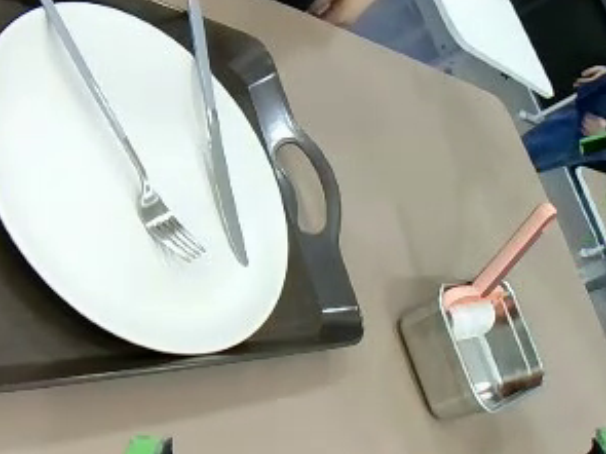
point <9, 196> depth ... 0.386 m
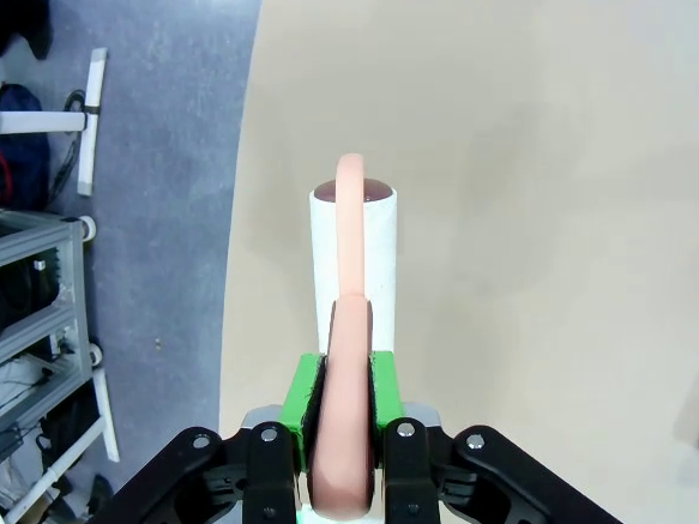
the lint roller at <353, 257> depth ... 0.186 m
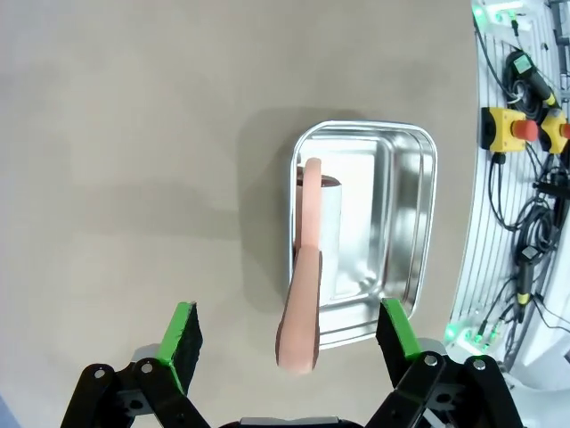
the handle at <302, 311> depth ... 0.144 m
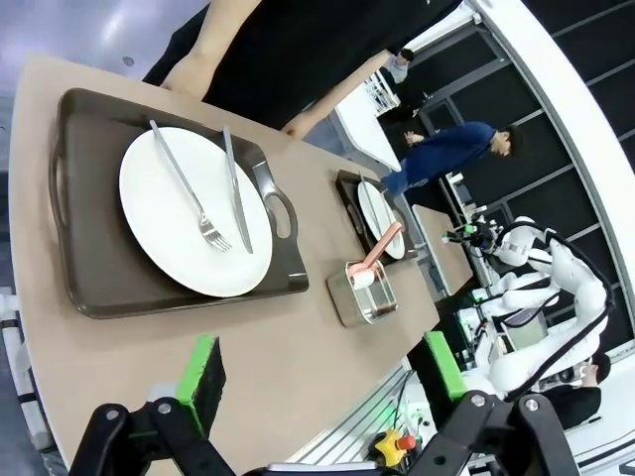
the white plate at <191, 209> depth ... 0.459 m
